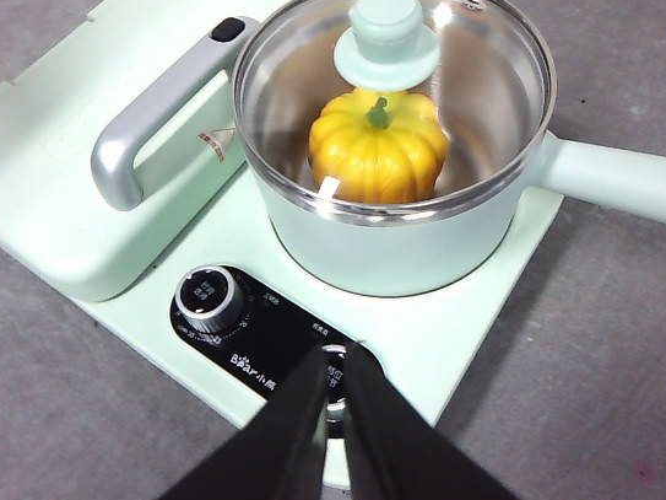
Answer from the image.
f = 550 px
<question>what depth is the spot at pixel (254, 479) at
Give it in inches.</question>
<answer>about 2.9 in</answer>
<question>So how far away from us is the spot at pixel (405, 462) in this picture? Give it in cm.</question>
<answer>about 7.7 cm</answer>
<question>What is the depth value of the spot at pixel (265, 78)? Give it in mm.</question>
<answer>about 294 mm</answer>
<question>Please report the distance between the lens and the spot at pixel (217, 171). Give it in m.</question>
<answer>about 0.345 m</answer>
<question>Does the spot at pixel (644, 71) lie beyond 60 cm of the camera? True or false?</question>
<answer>false</answer>
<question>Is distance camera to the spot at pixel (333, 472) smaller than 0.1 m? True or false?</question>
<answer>false</answer>
